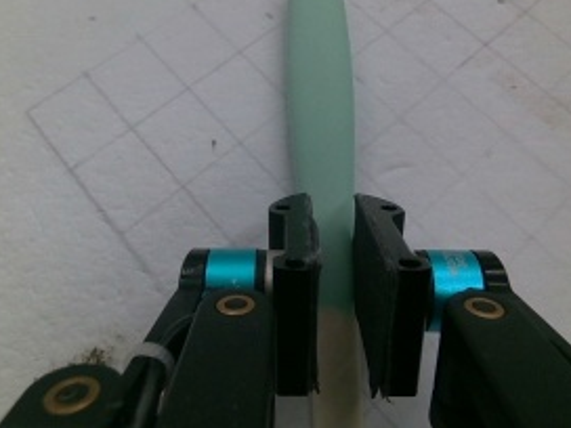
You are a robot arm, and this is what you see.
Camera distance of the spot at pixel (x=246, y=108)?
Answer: 12.9 centimeters
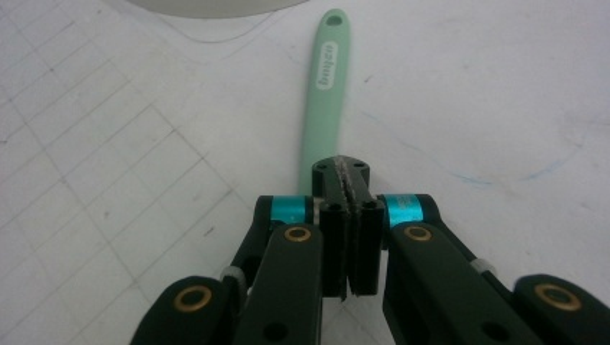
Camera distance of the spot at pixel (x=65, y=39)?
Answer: 16.2 centimeters
